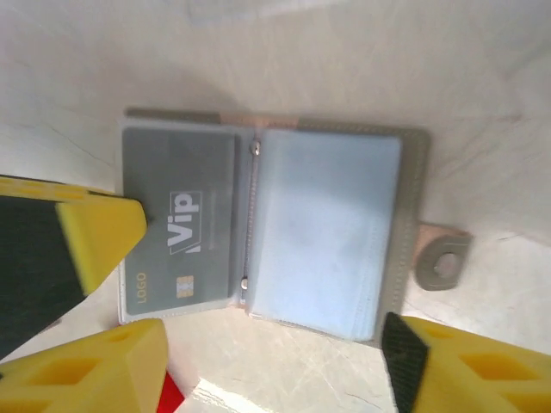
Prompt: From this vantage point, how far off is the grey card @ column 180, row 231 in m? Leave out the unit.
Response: 0.160

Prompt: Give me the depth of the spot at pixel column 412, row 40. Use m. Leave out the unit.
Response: 0.140

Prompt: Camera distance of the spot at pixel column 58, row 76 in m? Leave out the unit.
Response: 0.212

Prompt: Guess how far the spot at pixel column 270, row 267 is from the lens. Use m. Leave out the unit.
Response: 0.168

